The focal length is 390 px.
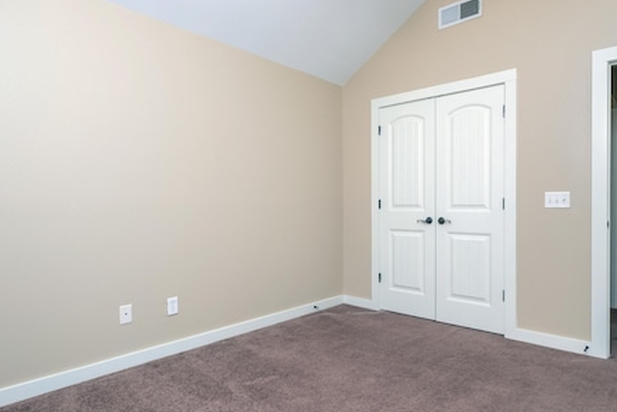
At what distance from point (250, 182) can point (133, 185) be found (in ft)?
3.14

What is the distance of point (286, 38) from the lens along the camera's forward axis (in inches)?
134

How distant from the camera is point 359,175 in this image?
4128 mm

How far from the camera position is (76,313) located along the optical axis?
2528 millimetres

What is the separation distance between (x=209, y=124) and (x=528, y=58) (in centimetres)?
254

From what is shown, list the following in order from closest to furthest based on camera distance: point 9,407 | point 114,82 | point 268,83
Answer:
point 9,407
point 114,82
point 268,83

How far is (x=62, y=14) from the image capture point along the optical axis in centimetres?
248

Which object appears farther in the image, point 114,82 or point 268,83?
point 268,83

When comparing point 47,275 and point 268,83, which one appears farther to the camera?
point 268,83

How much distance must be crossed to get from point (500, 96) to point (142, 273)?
9.94 ft

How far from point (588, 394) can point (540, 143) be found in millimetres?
1744

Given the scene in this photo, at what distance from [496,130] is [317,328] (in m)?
2.27

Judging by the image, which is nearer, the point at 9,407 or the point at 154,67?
the point at 9,407

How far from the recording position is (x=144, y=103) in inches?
111

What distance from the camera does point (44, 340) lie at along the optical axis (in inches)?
94.9

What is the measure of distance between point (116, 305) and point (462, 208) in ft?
9.10

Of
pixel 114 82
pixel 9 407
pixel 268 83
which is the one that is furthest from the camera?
pixel 268 83

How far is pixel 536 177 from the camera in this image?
2856 mm

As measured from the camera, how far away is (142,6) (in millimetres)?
2747

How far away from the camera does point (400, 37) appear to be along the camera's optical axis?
147 inches

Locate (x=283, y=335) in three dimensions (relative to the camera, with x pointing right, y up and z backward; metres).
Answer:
(-0.19, -1.08, -3.28)

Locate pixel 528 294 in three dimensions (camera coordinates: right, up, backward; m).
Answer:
(1.73, -0.69, -2.89)

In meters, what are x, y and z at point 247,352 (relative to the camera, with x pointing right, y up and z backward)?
(-0.44, -1.08, -2.92)
